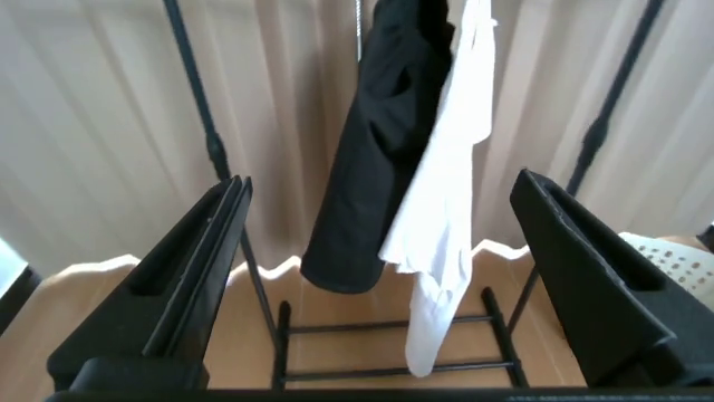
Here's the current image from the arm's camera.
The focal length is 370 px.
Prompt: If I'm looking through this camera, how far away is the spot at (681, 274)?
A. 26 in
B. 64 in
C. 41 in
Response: C.

